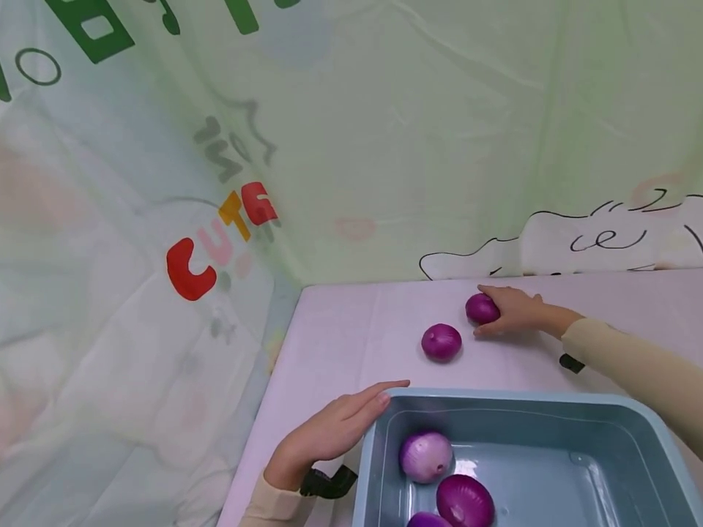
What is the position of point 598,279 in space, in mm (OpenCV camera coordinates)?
(504, 36, 706)

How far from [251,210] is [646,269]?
80.2 centimetres

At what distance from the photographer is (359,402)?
0.450 metres

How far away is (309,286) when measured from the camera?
914 mm

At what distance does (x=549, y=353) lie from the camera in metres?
0.601

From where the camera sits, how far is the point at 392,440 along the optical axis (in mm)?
479

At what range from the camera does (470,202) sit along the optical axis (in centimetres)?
60.7

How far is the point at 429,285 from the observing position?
31.99 inches

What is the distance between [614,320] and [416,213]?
42.4cm

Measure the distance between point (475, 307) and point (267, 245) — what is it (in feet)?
1.473

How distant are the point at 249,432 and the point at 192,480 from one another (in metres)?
0.148

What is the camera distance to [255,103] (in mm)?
502

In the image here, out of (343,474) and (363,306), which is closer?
(343,474)

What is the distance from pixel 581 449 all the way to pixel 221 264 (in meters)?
0.631

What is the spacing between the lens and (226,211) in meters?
0.623

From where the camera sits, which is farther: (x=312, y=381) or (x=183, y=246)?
(x=312, y=381)

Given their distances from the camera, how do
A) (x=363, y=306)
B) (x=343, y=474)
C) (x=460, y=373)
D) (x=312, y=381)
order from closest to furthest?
(x=343, y=474) → (x=460, y=373) → (x=312, y=381) → (x=363, y=306)

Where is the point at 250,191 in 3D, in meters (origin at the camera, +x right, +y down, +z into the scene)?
(-0.194, -0.153, 0.678)

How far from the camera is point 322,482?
437 millimetres

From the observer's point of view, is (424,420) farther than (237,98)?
Yes

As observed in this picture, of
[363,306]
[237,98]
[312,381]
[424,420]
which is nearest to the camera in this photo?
[237,98]

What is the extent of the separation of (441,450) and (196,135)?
0.638m

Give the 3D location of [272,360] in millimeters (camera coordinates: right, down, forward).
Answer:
(-170, 228, 751)
